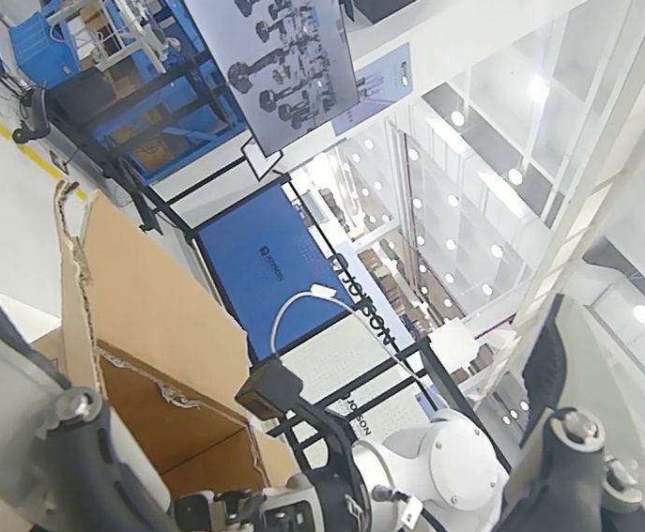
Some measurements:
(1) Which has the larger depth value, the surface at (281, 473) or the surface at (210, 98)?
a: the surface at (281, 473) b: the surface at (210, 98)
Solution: b
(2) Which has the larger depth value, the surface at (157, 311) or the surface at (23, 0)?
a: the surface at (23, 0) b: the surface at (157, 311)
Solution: a
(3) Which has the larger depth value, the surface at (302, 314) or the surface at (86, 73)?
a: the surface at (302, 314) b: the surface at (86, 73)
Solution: a
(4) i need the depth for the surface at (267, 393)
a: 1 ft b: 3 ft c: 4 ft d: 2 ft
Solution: a
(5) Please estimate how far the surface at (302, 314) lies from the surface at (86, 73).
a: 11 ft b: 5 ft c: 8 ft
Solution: c
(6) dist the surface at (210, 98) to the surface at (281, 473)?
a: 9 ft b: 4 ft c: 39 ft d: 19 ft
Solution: a
